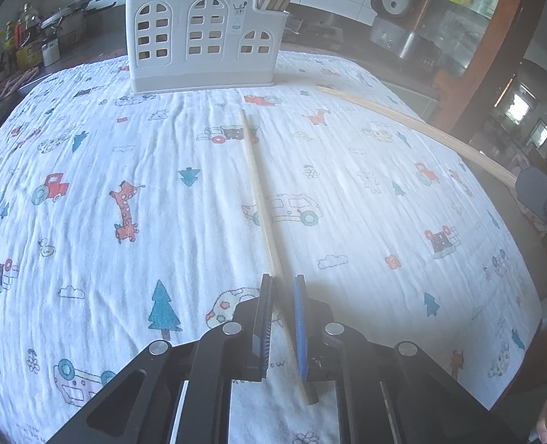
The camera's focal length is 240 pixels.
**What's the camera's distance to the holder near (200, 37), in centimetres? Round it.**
20 centimeters

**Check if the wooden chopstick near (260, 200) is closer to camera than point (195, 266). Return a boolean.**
false

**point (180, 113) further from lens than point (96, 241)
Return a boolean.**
true

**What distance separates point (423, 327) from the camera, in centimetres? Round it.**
13 centimeters

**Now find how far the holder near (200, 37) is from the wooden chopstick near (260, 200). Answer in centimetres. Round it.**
21 centimeters

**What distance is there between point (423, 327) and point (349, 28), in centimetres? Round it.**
133 centimeters

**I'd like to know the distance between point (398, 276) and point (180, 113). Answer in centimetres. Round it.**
24 centimeters

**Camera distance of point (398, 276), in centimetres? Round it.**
15 centimeters

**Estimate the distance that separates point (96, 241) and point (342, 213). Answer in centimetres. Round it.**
17 centimeters

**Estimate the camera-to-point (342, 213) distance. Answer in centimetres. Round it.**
17 centimeters

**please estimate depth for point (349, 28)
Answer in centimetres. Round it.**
88 centimeters

